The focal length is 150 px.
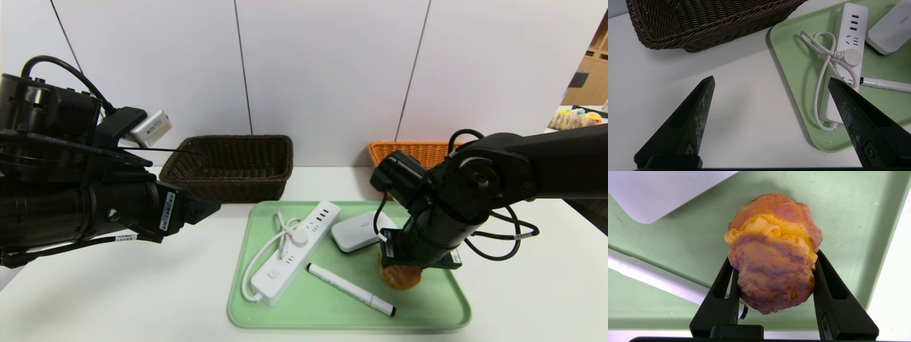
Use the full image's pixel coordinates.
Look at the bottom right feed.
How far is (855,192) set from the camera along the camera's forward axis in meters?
0.112

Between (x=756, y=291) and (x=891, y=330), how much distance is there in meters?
0.181

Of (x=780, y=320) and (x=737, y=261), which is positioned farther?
(x=780, y=320)

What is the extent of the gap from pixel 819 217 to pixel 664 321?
0.674 feet

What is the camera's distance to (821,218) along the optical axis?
122 millimetres

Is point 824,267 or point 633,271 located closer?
point 824,267

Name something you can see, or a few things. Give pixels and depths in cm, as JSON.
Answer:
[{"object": "pen", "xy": [655, 275], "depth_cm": 14.0}, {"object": "browned cream-filled pastry", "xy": [771, 265], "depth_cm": 8.6}]

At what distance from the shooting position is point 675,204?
95 millimetres

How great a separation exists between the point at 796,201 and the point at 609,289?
0.213 metres

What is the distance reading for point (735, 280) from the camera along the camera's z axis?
10.0 cm

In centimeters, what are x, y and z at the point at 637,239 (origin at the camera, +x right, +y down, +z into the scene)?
(-11.2, -1.7, 13.8)

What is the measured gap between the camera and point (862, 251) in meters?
0.131

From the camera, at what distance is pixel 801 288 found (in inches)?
3.80

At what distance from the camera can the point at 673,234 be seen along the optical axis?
13.4cm

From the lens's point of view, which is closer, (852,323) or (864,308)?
(852,323)

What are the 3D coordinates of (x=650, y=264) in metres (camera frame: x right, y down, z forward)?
(-0.105, 0.007, 0.144)

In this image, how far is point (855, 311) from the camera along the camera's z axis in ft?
0.244

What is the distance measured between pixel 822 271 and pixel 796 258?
32 millimetres
